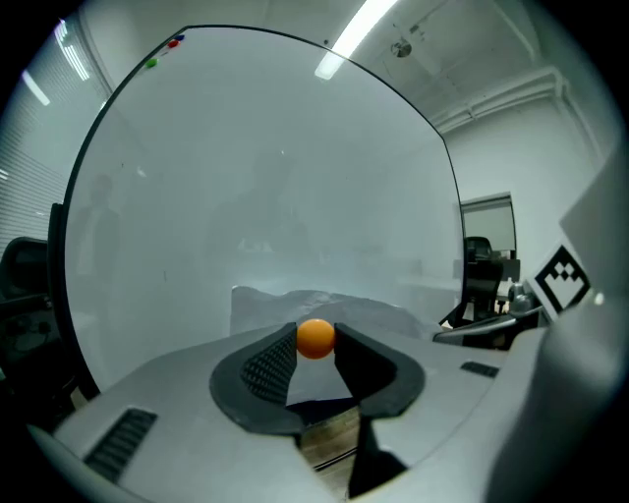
<question>As seen in the photo, which lies farther from the camera: the spot at 203,323 or the orange ball at 314,339?</question>
<answer>The spot at 203,323.</answer>
<question>Would the paper at 324,307 be farther from the viewpoint than the spot at 369,243? Yes or no?</question>
<answer>No.</answer>
<question>How far is the spot at 214,251 from me, looking through this camera? Spell it out.</question>
<answer>One hundred forty-five millimetres.</answer>
